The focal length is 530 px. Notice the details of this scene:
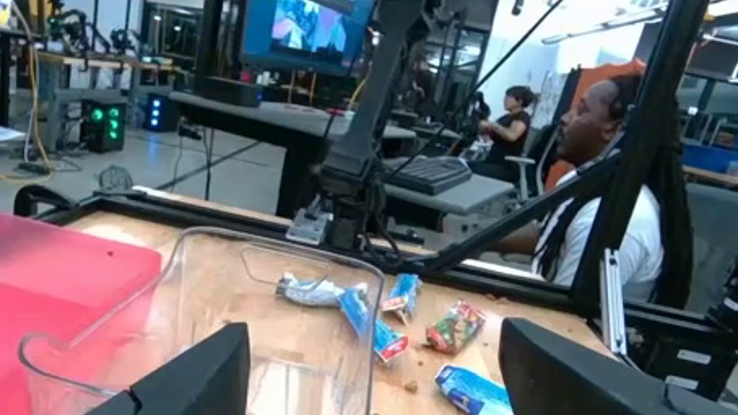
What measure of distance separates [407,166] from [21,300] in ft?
2.865

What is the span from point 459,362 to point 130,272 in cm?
33.7

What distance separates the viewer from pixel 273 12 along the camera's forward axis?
48.04 inches

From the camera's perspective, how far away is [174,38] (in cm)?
493.6

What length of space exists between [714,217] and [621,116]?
0.428 meters

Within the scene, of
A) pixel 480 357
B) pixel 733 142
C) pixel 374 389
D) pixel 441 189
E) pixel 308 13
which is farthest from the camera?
pixel 733 142

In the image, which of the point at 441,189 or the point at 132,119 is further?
the point at 132,119

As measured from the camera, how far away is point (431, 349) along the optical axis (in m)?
0.554

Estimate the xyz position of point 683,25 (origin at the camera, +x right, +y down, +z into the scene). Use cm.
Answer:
(40.6, -23.5, 73.4)

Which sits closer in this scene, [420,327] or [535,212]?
[420,327]

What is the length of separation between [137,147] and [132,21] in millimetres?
1260

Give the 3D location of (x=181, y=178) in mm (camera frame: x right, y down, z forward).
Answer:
(-1318, -204, 3603)

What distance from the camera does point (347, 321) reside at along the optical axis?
56.6 cm

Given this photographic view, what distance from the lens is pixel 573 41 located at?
4939 millimetres

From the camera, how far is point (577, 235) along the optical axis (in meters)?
0.863

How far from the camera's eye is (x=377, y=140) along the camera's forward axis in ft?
2.492

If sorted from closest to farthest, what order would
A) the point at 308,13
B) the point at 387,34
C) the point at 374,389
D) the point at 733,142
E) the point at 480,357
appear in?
the point at 374,389 → the point at 480,357 → the point at 387,34 → the point at 308,13 → the point at 733,142

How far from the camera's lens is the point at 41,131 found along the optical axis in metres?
3.948

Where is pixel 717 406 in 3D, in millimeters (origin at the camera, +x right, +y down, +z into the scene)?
(45, 26, 69)

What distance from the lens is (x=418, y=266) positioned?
0.770 metres

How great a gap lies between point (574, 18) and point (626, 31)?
0.453 meters

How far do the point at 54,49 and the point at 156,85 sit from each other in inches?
51.80

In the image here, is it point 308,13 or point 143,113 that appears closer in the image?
point 308,13
